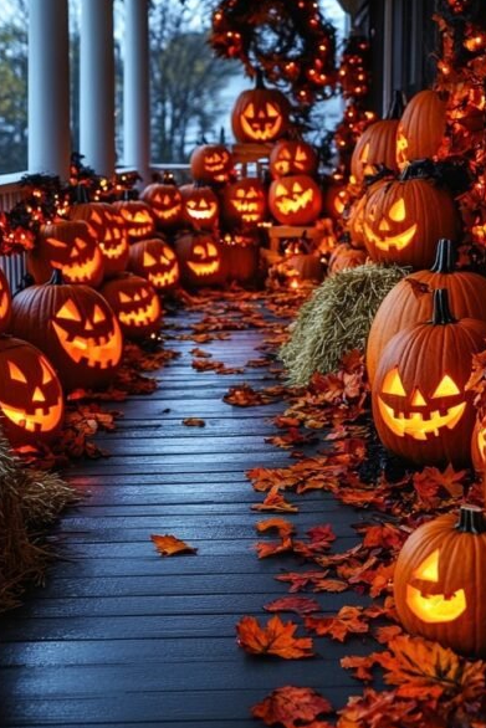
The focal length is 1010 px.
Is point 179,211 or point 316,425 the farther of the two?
point 179,211

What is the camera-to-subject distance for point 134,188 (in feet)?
30.8

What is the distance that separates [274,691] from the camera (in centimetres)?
224

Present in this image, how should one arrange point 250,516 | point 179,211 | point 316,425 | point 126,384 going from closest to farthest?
point 250,516
point 316,425
point 126,384
point 179,211

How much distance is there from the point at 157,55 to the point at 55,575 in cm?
1737

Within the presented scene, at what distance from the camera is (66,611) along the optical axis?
264 cm

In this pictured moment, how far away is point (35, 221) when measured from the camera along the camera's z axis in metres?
5.31

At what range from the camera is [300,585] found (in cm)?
275

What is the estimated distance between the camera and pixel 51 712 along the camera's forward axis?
2185 millimetres

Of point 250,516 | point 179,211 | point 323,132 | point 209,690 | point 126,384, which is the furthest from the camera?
point 323,132

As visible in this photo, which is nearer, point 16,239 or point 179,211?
point 16,239

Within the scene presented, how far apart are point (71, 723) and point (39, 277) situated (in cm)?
382

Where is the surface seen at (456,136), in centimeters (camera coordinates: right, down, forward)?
(104, -111, 480)

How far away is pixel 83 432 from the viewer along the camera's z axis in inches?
161

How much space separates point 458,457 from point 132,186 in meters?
5.80

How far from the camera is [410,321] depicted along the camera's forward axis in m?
3.58

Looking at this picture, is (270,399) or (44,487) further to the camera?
(270,399)

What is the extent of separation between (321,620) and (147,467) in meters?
1.39

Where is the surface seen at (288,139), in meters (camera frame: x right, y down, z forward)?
(0.43, -2.08, 9.18)

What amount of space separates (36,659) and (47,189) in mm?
4209

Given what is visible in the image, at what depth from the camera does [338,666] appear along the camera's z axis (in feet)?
7.67

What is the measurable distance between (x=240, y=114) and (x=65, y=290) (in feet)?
16.1

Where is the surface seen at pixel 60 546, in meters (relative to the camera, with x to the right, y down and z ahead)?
(-0.54, 0.53, 3.04)
